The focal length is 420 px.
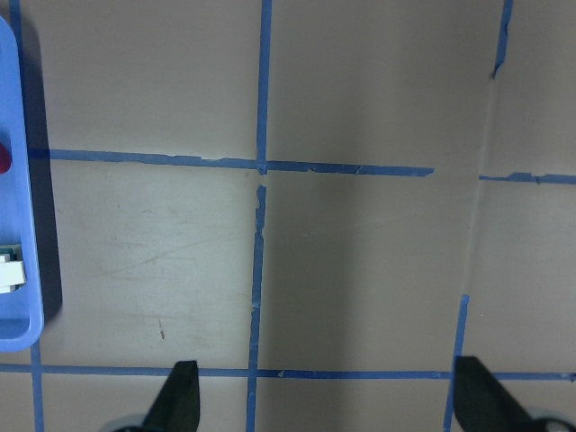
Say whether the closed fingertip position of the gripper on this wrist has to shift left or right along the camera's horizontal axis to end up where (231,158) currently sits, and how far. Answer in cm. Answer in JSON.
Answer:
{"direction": "left", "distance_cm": 7.4}

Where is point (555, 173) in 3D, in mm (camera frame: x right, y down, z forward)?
(295, -49, 464)

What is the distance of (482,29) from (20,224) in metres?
0.519

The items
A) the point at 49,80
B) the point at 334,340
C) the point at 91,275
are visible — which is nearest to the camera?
the point at 49,80

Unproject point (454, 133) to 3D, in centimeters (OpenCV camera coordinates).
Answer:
(17.6, -9.0, 44.8)

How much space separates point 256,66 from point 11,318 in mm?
374

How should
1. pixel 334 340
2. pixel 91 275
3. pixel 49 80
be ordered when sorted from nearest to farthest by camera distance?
1. pixel 49 80
2. pixel 91 275
3. pixel 334 340

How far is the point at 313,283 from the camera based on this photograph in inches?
18.38

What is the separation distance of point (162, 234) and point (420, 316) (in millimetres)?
305

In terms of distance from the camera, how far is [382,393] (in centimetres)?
49.8

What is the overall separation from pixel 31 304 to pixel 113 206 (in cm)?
12.6

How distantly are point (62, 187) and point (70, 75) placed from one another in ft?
0.369

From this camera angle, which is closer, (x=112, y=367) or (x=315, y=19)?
(x=315, y=19)

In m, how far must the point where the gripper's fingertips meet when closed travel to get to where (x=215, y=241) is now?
0.307

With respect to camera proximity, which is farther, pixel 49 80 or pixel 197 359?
pixel 197 359

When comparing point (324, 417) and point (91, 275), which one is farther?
point (324, 417)

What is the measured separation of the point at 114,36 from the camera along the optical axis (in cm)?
40.7

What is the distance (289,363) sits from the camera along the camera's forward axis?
48.2 cm

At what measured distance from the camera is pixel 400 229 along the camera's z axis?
46.3 centimetres

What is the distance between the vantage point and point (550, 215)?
1.549 ft

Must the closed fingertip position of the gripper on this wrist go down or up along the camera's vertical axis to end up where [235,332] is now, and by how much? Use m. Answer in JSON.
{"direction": "down", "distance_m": 0.072}

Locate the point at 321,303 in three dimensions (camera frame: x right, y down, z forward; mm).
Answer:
(35, 97, 472)

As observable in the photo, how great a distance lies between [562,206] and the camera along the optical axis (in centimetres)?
47.1

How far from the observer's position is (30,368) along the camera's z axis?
462 millimetres

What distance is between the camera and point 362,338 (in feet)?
1.585

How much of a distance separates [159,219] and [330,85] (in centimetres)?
22.7

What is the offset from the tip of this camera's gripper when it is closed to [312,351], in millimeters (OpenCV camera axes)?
(13, 97, 321)
